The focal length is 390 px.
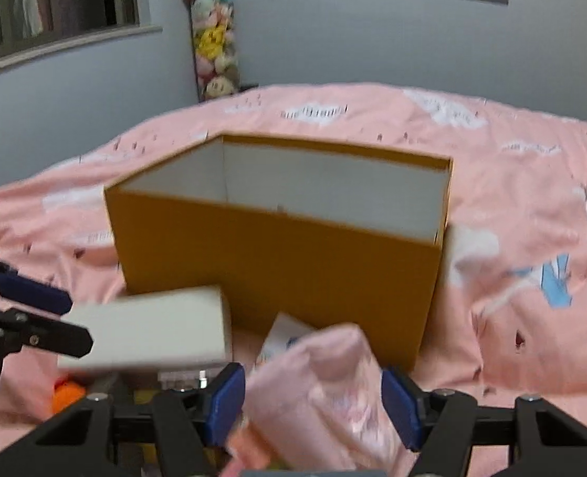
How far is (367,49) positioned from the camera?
2041mm

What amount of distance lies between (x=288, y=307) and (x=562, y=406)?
21.3 centimetres

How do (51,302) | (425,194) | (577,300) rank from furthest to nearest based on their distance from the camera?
(425,194), (577,300), (51,302)

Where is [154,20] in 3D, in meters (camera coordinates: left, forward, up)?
(0.791, 1.888, 1.251)

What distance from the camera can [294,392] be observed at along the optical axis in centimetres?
17.0

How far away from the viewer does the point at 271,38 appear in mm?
2208

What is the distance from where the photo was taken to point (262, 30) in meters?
2.200

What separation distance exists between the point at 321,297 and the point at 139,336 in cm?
15.0

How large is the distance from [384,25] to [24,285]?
2227mm

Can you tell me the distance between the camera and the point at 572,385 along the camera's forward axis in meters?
0.214

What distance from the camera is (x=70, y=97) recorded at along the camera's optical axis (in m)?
1.499

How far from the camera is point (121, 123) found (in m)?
1.821

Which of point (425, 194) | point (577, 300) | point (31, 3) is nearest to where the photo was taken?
point (577, 300)

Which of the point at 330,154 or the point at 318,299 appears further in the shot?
the point at 330,154

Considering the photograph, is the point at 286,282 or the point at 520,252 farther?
the point at 520,252

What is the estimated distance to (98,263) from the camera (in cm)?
42.5

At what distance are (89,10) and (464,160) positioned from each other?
2.221 meters

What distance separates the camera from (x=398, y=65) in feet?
6.623

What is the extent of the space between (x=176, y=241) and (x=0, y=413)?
0.688 feet

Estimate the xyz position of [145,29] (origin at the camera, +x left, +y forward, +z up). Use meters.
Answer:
(0.817, 1.841, 1.167)

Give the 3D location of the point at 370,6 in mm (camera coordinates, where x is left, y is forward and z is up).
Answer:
(-408, 1914, 1323)

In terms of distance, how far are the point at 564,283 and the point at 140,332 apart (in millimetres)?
376
